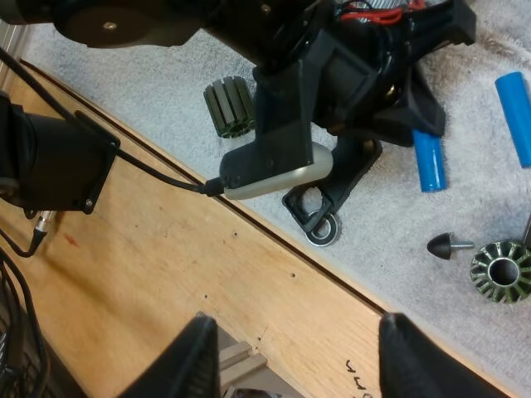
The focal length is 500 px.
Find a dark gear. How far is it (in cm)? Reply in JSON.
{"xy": [499, 272], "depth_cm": 32.6}
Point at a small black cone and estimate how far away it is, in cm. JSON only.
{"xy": [444, 245], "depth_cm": 36.5}
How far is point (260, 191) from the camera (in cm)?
29.9
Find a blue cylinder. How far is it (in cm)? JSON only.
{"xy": [431, 162], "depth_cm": 37.1}
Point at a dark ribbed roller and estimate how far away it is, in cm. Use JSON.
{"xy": [230, 107], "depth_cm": 43.4}
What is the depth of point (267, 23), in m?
0.262
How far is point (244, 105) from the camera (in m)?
0.439
